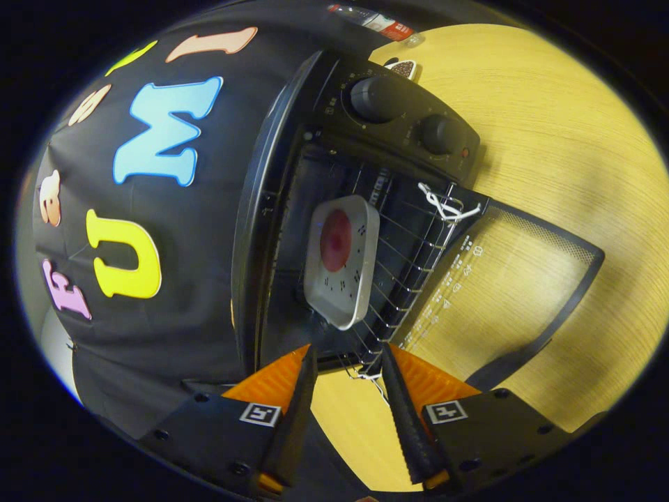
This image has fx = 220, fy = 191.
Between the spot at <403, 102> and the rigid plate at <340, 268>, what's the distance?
~213 mm

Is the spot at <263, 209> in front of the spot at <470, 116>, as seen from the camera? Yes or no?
Yes

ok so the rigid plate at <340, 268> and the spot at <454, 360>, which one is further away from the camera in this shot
The rigid plate at <340, 268>

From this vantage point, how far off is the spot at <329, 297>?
~285 mm

